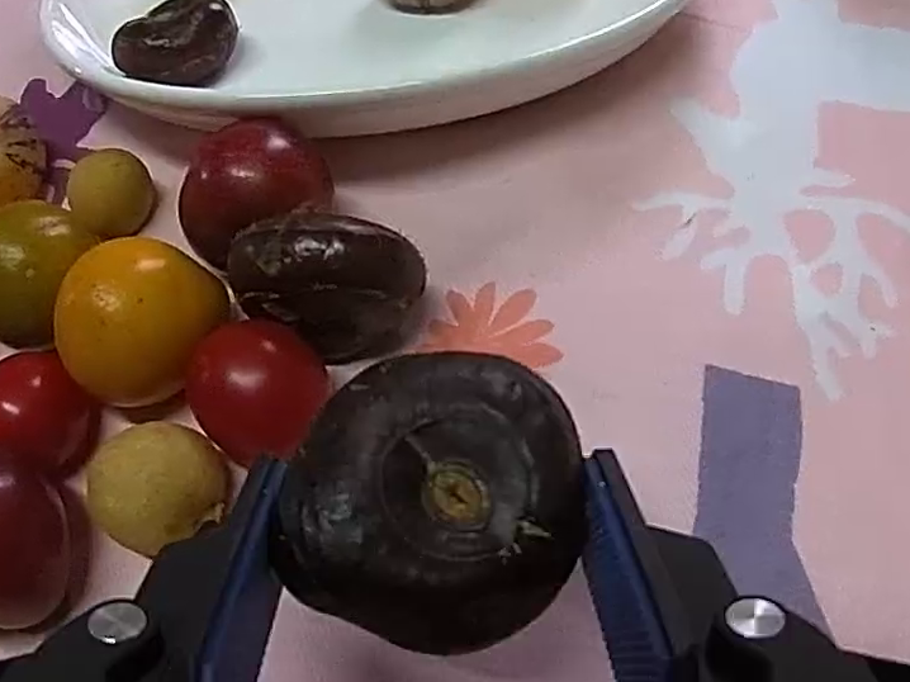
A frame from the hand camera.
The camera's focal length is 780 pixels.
After the red cherry tomato located at 256,383 and the dark purple fruit located at 432,502 trade places, the red cherry tomato located at 256,383 ends up on which side of where it started in the image, left or right? right
Assuming identical actual sizes, which would cover more pixels: the dark purple fruit located at 432,502 or the red cherry tomato located at 256,383? the dark purple fruit
If the only one of the dark purple fruit located at 432,502 and the red cherry tomato located at 256,383 left unmoved is the one nearest the lens, is the dark purple fruit located at 432,502 left unmoved? yes
Suppose the robot wants the red cherry tomato located at 256,383 dead centre in its view. Should it rotate the camera right or left? left
